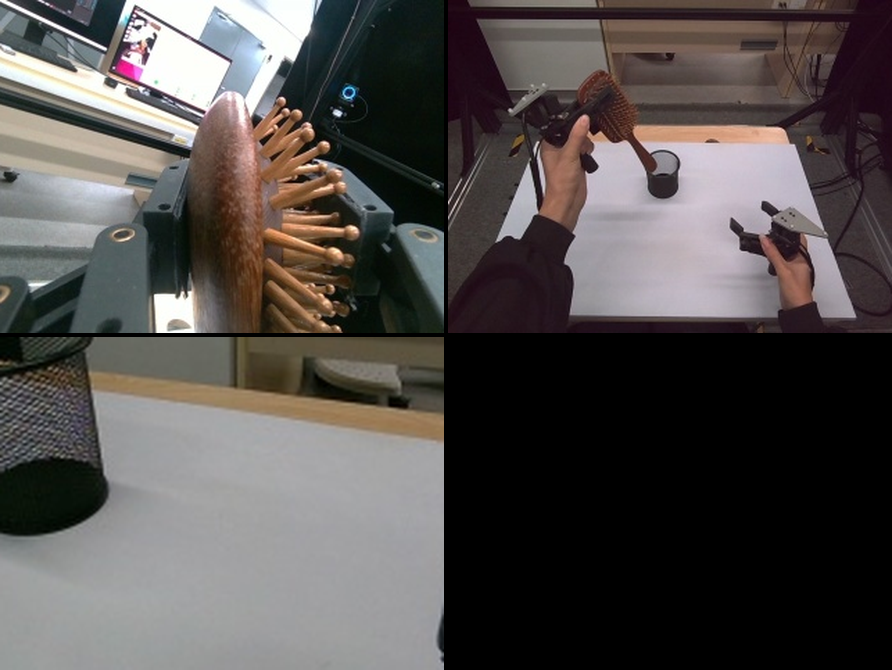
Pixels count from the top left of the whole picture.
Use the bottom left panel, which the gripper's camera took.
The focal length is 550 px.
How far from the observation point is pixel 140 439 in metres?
0.405

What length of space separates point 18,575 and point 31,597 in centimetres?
2.1

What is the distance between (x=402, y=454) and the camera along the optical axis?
0.377 meters

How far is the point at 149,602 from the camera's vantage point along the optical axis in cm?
25.4

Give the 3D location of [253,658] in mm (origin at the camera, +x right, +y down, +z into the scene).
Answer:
(12, 63, 227)

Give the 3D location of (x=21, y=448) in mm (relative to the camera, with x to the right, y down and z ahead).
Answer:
(-105, -29, 277)

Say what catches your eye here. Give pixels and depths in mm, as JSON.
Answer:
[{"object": "cup", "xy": [18, 426], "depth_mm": 270}]

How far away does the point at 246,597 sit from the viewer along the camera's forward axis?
0.258 metres

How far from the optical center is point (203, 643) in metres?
0.234

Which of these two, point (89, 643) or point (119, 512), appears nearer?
point (89, 643)

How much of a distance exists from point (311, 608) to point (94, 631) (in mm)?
98

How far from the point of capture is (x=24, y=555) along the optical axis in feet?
0.933

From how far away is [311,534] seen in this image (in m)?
0.301

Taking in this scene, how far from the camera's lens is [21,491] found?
0.290m

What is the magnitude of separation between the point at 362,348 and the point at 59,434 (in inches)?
50.27

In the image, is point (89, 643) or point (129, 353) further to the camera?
point (129, 353)

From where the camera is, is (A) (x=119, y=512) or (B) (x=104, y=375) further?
(B) (x=104, y=375)

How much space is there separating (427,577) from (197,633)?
0.366ft
